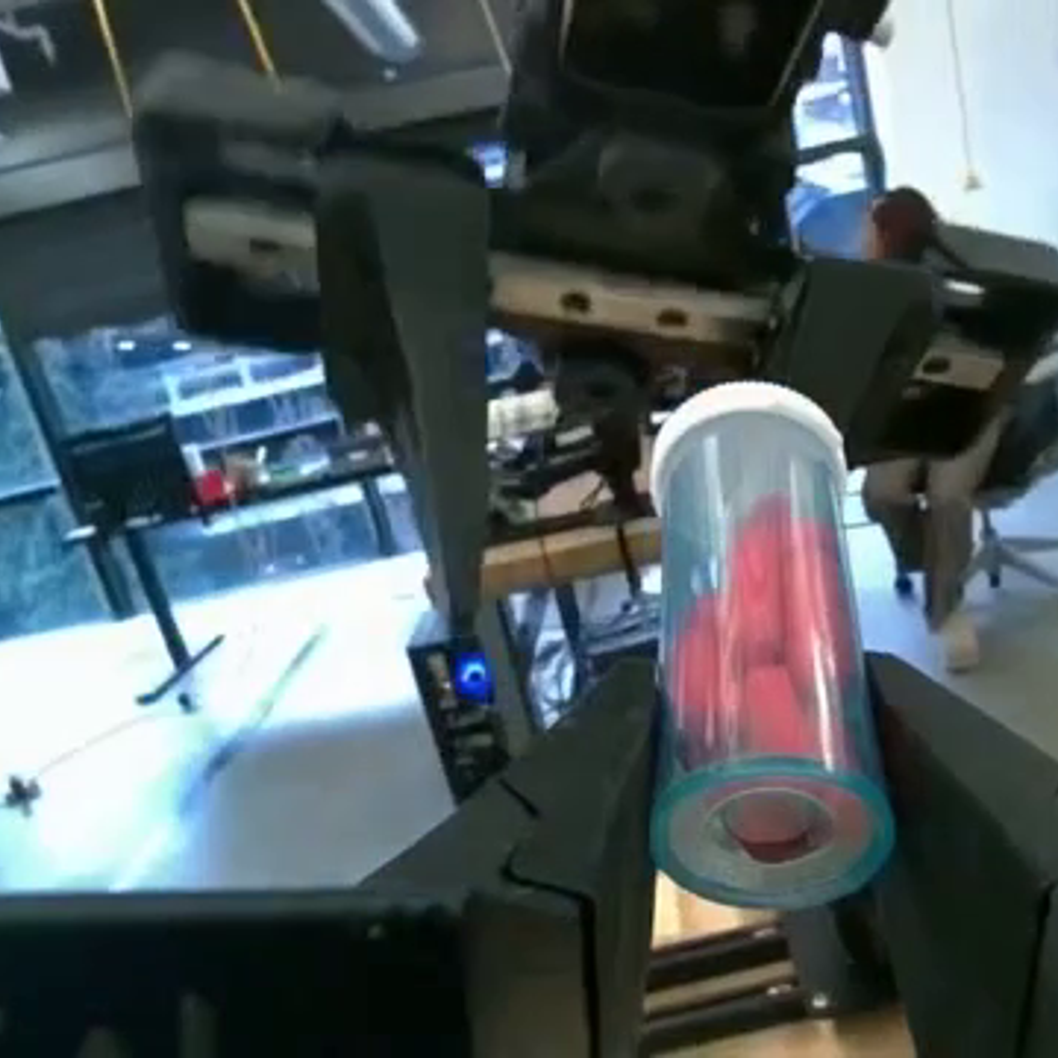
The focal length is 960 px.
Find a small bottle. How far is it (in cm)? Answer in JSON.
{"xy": [771, 827], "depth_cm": 8.7}
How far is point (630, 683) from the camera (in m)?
0.10
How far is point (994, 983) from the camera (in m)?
0.07
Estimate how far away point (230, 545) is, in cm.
425.5
